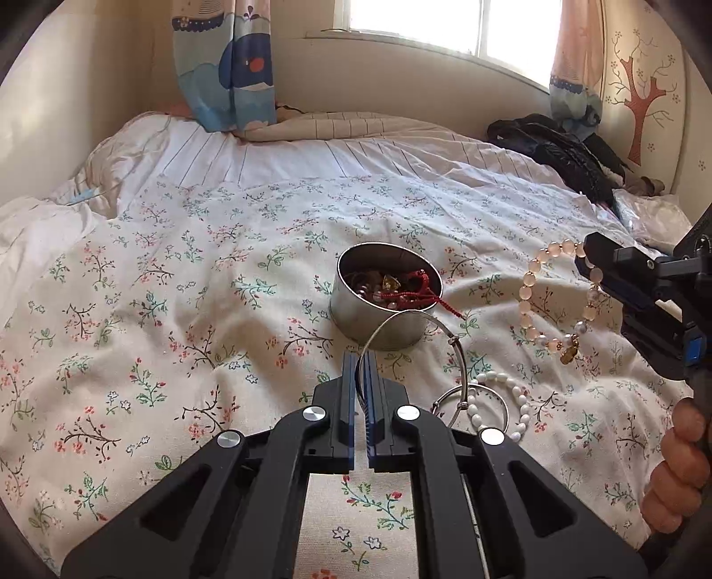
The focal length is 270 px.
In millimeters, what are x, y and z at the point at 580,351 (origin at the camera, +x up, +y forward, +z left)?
(-71, 229, -261)

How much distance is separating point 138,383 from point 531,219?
60.5 centimetres

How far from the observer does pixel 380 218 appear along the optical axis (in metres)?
0.372

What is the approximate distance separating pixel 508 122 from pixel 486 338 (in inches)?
44.54

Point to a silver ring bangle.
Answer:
(472, 407)

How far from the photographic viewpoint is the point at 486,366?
220 millimetres

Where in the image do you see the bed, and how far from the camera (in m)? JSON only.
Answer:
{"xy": [178, 276], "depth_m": 0.275}

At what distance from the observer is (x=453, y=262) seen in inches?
12.26

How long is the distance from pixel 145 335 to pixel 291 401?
0.537ft

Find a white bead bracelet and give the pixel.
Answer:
[503,401]

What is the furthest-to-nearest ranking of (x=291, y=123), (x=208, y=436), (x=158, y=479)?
(x=291, y=123), (x=208, y=436), (x=158, y=479)

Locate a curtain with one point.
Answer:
(223,63)

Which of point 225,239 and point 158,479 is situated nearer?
point 158,479

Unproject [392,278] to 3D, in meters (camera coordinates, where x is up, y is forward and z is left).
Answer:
(0.012, 0.279, -0.040)

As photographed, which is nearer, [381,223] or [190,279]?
[190,279]

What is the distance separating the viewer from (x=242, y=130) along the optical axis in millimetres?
725

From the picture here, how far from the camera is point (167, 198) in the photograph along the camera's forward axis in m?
0.440

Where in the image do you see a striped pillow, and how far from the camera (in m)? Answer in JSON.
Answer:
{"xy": [356, 129], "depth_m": 0.774}

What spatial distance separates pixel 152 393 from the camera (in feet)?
0.567

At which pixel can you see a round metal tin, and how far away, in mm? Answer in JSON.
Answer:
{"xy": [384, 299], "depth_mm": 259}

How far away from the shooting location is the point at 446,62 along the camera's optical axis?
31.25 inches

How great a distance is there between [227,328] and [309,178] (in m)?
0.414

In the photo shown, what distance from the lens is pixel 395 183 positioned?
0.523 metres
